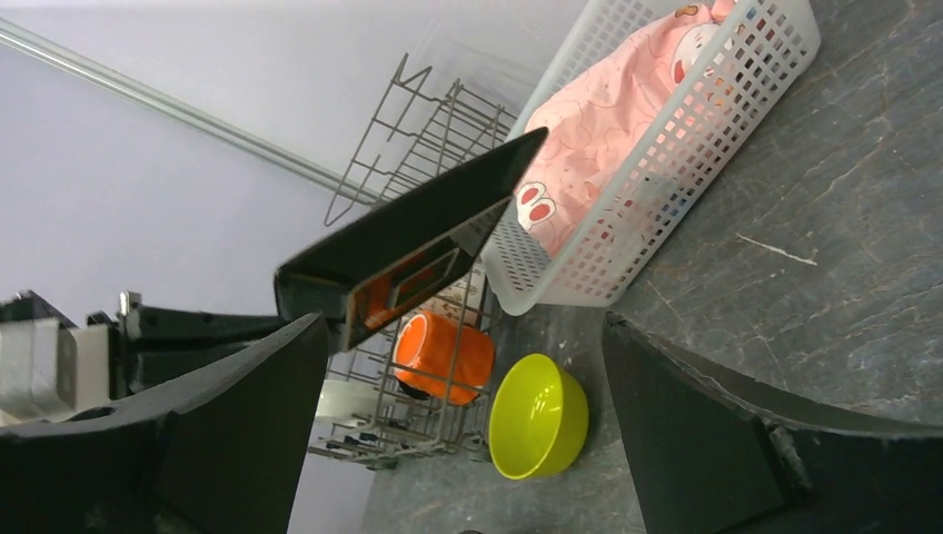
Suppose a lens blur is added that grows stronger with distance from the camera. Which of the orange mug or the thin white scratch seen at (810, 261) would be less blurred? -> The thin white scratch
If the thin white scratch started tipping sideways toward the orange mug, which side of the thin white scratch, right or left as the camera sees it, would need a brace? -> Left
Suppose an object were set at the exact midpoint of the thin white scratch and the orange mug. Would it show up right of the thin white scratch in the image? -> No
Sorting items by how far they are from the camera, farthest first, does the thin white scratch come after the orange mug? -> Yes
